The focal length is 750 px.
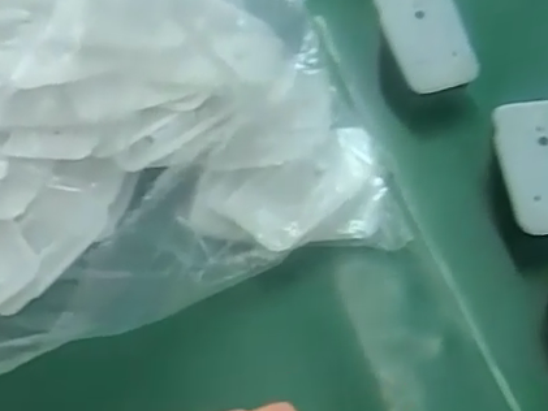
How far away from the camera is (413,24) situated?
41.6 centimetres

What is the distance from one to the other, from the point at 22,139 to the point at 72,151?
2.5 centimetres

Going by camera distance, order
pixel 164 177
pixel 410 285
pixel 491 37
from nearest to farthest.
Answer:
pixel 410 285 → pixel 164 177 → pixel 491 37

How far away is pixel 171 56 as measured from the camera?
39.0 centimetres

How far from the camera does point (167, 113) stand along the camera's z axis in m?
0.384

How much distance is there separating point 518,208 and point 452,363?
0.082m

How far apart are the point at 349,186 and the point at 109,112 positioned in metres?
0.125

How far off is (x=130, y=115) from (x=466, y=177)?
0.586 ft

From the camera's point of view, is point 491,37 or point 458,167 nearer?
point 458,167

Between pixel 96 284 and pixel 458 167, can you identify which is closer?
pixel 96 284

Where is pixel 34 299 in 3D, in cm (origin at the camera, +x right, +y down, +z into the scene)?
(-11.2, 4.4, 35.6)

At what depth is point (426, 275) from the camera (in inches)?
13.50

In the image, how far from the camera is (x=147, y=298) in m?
0.348

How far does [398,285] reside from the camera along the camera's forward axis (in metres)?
0.342

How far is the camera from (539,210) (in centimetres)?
34.8

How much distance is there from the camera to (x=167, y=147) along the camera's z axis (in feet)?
1.248

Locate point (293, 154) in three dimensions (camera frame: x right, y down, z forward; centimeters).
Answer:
(0.9, -2.4, 35.6)

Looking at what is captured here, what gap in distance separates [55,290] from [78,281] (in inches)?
0.45

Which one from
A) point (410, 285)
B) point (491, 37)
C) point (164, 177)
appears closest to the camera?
point (410, 285)

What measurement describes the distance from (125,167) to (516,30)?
0.639 metres

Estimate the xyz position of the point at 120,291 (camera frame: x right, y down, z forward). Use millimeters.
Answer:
(-72, 41, 354)

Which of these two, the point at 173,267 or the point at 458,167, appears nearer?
the point at 173,267

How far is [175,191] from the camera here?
377mm
